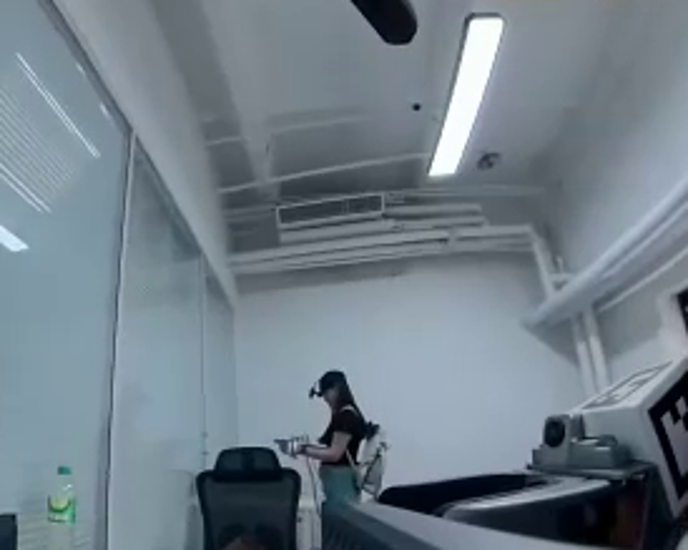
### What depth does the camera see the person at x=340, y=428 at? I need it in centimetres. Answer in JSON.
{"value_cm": 244.2}

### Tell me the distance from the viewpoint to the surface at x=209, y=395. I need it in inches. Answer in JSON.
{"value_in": 83.9}

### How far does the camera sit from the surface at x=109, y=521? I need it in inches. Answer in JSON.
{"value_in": 31.2}

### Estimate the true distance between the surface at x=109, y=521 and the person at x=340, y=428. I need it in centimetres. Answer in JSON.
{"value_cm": 178.2}

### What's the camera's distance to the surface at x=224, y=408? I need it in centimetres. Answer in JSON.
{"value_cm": 251.8}

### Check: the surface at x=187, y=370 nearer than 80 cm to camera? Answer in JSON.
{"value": false}

